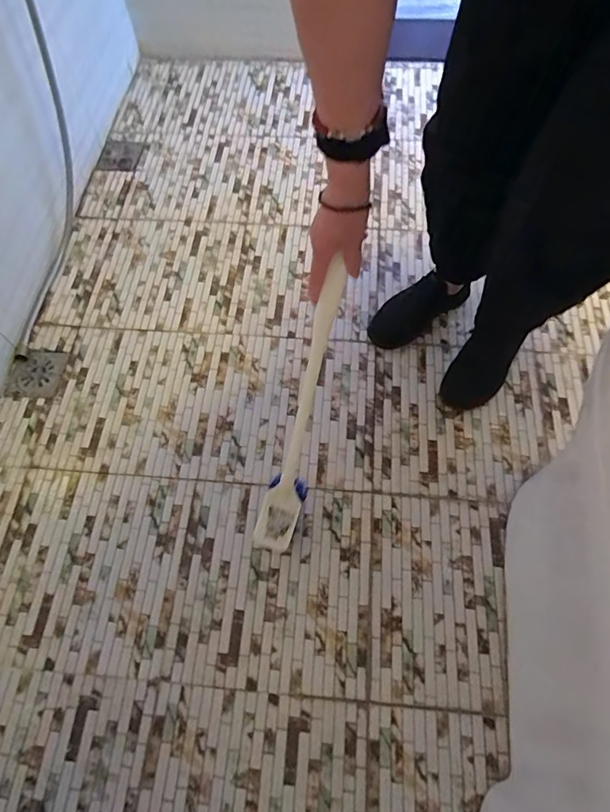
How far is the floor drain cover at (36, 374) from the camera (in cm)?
92.4
